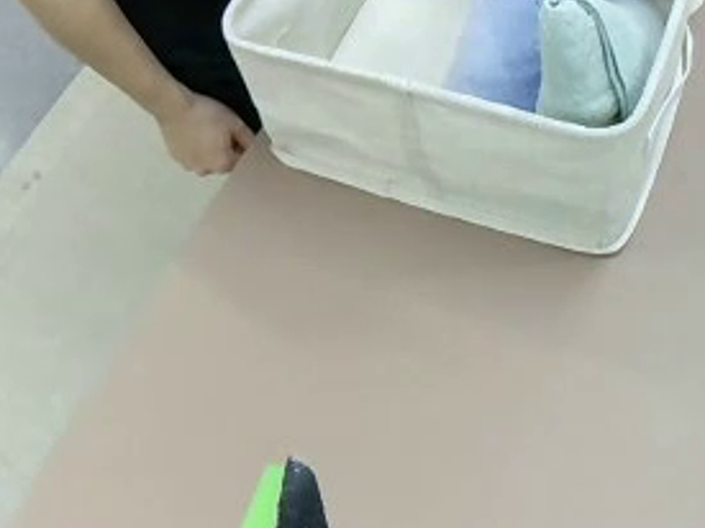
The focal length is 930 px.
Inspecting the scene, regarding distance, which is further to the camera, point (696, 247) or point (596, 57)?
point (696, 247)

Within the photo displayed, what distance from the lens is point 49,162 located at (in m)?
1.894

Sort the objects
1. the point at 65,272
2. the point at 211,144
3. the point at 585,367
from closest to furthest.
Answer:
the point at 585,367
the point at 211,144
the point at 65,272

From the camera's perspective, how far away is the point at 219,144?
0.945 m

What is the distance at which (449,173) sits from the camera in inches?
23.85

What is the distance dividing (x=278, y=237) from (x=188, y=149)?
304mm

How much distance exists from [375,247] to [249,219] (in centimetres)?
9.9

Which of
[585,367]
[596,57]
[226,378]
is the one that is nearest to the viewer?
[596,57]

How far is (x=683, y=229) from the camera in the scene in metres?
0.616

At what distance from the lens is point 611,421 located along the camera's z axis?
570 mm

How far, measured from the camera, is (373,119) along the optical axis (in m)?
0.590

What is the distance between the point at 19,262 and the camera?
179.5cm

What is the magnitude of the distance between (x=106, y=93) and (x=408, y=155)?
58.70 inches

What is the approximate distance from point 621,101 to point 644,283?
0.134 metres

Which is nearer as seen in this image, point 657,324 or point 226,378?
point 657,324

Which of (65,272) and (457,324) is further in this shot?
(65,272)

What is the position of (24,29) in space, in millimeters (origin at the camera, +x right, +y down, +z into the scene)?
(-803, -548, 2108)

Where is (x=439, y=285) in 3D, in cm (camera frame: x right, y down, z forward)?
(5.9, 1.5, 63.4)

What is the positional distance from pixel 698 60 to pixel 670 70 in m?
0.143

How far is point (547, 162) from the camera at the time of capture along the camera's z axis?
543mm

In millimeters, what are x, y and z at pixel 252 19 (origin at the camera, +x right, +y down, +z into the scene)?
(-70, -165, 618)

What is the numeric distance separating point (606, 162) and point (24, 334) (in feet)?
4.727

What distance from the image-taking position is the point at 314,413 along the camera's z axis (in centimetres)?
61.3
